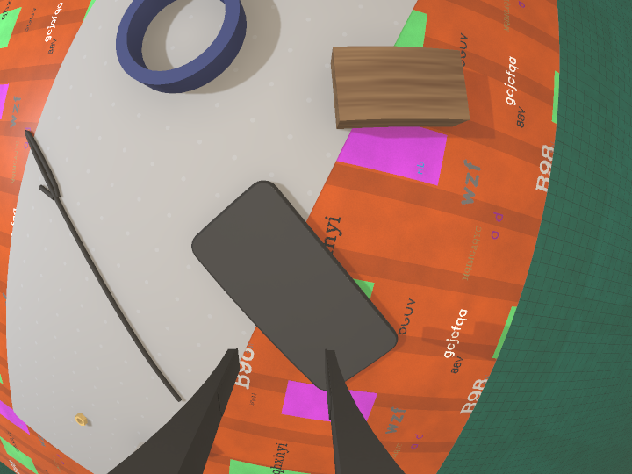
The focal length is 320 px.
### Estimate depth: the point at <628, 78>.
It's about 75.1 centimetres away.

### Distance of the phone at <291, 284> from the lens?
I'd estimate 21.5 centimetres.

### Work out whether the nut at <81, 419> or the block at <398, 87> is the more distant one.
The nut lies farther out.

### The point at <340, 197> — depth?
I'd say 21.5 centimetres.

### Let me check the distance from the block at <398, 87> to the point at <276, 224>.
Close to 11.6 centimetres.

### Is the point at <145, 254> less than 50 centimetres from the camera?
yes

